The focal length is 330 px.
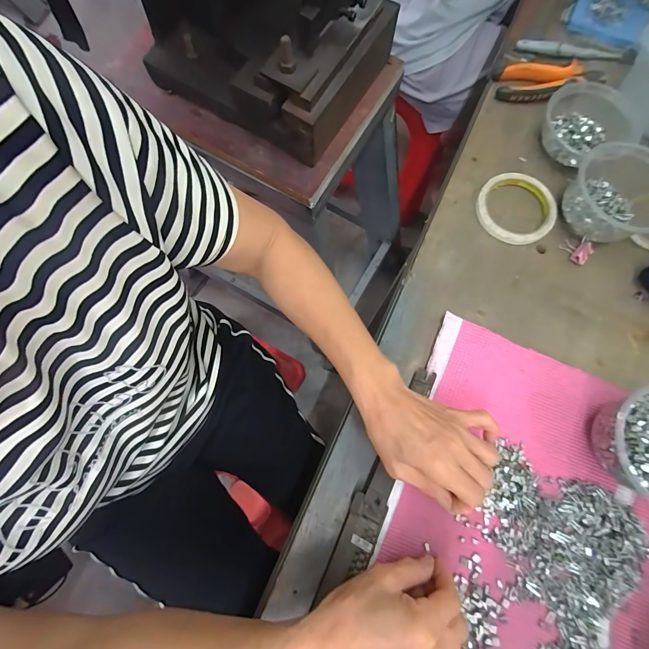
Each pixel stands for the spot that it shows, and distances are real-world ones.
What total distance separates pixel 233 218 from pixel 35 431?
0.207 metres

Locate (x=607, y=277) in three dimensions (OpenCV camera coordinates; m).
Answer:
(0.350, -0.057, 0.411)

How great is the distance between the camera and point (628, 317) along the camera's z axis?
0.399 metres

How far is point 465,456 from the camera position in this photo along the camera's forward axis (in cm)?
27.5

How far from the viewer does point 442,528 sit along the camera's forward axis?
1.074 ft

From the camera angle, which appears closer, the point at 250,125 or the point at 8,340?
the point at 8,340

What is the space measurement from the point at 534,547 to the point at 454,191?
40.8 centimetres

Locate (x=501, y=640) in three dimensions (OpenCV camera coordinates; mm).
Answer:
(163, 289, 302)

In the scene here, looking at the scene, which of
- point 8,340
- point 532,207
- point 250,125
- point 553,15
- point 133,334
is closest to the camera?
point 8,340

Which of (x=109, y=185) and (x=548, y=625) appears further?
(x=548, y=625)

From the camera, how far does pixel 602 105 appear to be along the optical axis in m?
0.440

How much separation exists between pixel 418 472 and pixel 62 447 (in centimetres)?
28.2

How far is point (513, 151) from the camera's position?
44.9 centimetres

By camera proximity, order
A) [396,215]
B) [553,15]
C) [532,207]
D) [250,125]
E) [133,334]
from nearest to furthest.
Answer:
1. [133,334]
2. [532,207]
3. [250,125]
4. [553,15]
5. [396,215]

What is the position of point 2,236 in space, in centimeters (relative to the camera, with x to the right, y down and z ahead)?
(-15.6, -4.2, 15.8)

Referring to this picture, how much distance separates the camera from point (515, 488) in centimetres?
33.1

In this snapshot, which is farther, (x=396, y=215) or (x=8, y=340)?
(x=396, y=215)

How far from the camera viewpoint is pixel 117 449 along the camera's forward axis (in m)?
0.287

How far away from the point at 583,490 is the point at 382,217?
749 millimetres

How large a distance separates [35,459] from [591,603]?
47.8 cm

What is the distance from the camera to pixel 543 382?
1.201 ft

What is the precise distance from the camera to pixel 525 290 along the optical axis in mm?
406

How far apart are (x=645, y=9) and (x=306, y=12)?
0.541 meters
